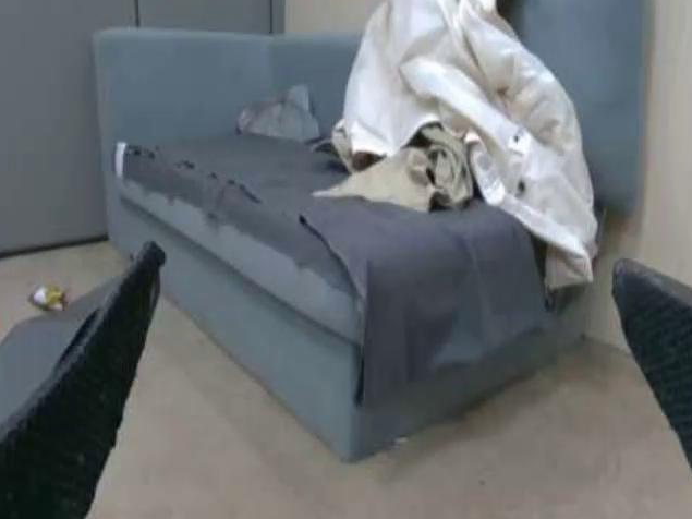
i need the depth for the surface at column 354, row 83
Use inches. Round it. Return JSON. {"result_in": 53}
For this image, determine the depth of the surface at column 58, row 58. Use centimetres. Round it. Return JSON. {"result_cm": 164}
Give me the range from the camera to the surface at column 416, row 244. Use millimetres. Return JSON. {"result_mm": 818}
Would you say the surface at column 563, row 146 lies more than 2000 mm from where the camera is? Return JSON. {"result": false}
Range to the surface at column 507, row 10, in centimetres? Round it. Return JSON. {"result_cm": 117}
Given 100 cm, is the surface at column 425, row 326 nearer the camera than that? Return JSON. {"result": true}
